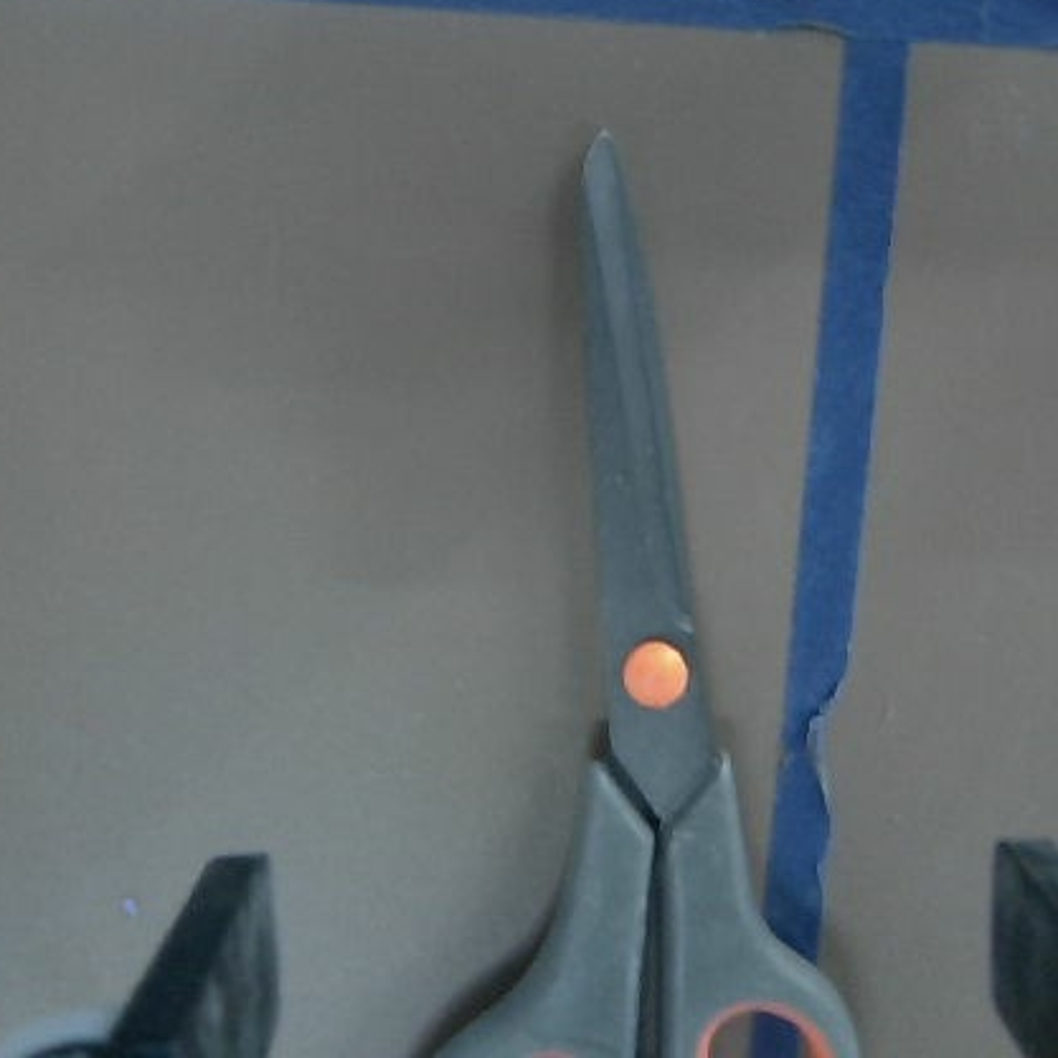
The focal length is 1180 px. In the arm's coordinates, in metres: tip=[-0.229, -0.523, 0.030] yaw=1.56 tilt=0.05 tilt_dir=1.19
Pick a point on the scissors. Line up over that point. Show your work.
Scissors: pixel (660, 950)
Going straight down, the gripper lands at: (608, 803)
Offset right in the picture: about 0.008 m
Offset up in the picture: about -0.026 m
Picture right, in the arm's axes = (cos(yaw), sin(yaw)) = (cos(1.56), sin(1.56)) = (0.011, 1.000)
Picture up, in the arm's axes = (-sin(yaw), cos(yaw)) = (-1.000, 0.011)
Move = offset right * picture right + offset up * picture up = 0.008 * (0.011, 1.000) + (-0.026) * (-1.000, 0.011) = (0.026, 0.008) m
New position = tip + move = (-0.229, -0.523) + (0.026, 0.008) = (-0.203, -0.515) m
Distance to move = sqrt(0.026^2 + 0.008^2) = 0.027 m
Lined up before moving (within 0.02 m)? 0.027 >= 0.02, so no
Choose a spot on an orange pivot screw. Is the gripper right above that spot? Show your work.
Orange pivot screw: pixel (653, 671)
Going straight down, the gripper lands at: (608, 803)
Offset right in the picture: about 0.007 m
Offset up in the picture: about 0.021 m
Picture right, in the arm's axes = (cos(yaw), sin(yaw)) = (cos(1.56), sin(1.56)) = (0.011, 1.000)
Picture up, in the arm's axes = (-sin(yaw), cos(yaw)) = (-1.000, 0.011)
Move = offset right * picture right + offset up * picture up = 0.007 * (0.011, 1.000) + 0.021 * (-1.000, 0.011) = (-0.021, 0.007) m
New position = tip + move = (-0.229, -0.523) + (-0.021, 0.007) = (-0.250, -0.516) m
Distance to move = sqrt((-0.021)^2 + 0.007^2) = 0.022 m
Lined up (within 0.02 m)? 0.022 >= 0.02, so no
